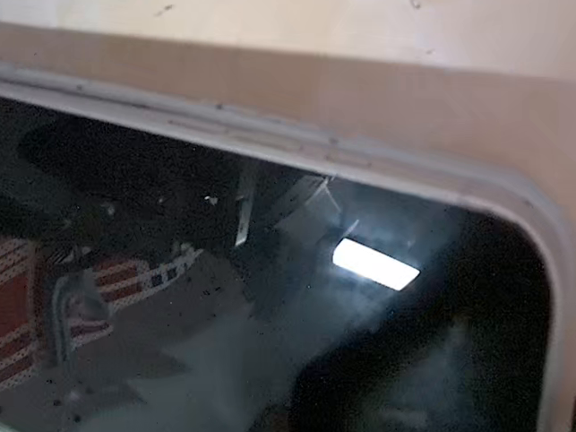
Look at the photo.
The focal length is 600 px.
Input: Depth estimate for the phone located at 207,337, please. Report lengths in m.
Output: 0.13
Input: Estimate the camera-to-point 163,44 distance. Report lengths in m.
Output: 0.12
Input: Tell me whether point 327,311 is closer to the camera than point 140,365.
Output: Yes
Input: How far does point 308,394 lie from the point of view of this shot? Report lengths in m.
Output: 0.12
